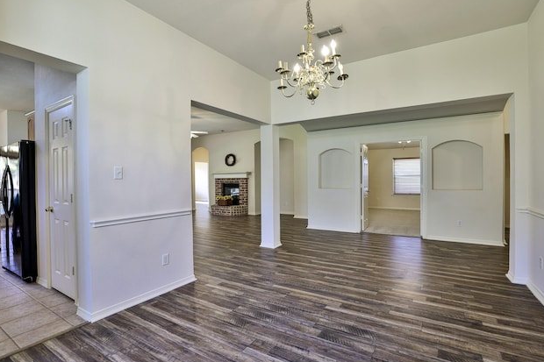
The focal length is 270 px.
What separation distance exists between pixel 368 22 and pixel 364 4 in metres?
0.37

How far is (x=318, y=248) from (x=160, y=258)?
2.88 meters

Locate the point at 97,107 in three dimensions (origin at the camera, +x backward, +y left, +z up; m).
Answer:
(-2.48, 1.58, 0.67)

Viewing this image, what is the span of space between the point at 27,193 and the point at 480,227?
729 centimetres

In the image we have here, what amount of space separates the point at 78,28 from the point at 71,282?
8.14ft

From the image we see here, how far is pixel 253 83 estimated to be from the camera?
4515 millimetres

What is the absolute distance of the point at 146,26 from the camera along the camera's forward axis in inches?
114

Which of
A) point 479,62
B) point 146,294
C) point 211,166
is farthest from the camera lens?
point 211,166

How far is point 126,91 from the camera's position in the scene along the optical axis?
8.86 feet

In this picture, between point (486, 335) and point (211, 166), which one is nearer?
point (486, 335)

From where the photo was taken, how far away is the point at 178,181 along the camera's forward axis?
323 cm

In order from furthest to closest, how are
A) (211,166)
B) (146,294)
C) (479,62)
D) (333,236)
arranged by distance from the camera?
(211,166)
(333,236)
(479,62)
(146,294)

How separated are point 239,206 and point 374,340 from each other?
7777 millimetres

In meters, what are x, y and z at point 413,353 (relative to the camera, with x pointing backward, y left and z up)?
(-1.95, -1.01, -1.24)

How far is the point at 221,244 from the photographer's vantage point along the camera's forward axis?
5331mm

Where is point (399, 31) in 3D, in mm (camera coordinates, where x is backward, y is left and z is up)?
(-3343, -1554, 1815)

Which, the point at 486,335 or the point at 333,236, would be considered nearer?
the point at 486,335

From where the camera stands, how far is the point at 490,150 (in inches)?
205

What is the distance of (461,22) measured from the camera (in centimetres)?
314

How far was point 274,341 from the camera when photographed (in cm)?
212

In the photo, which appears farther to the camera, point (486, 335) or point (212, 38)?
point (212, 38)

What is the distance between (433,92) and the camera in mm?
3687

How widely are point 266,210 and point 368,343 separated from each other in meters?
3.14
